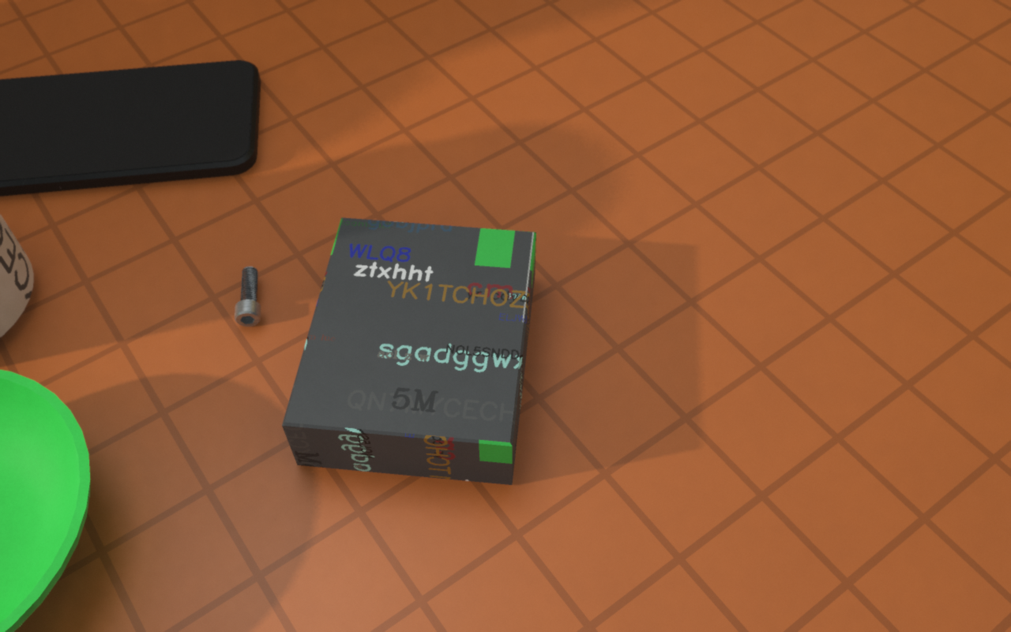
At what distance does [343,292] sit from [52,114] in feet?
0.597

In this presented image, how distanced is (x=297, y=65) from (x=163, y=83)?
6.0 centimetres

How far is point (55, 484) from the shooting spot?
11.53 inches

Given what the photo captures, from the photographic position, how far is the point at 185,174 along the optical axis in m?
0.383

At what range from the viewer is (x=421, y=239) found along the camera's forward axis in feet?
1.082

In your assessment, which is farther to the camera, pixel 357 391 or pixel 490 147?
pixel 490 147

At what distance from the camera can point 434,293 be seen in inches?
12.41

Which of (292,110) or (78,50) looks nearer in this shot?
(292,110)

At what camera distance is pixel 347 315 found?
31.0cm

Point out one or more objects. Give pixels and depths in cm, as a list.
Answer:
- box [416,352]: 30.1 cm

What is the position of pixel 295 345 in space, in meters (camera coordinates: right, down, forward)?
(-0.077, 0.011, 0.336)

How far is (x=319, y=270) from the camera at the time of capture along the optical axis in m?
0.357

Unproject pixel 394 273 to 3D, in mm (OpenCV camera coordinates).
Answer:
(-38, -15, 320)

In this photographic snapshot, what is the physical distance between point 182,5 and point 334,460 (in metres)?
0.278

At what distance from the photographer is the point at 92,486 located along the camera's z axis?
30.3 centimetres

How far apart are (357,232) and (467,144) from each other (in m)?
0.089

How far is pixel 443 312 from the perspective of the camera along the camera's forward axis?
1.018 ft

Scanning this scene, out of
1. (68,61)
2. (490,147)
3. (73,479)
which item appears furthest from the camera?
(68,61)
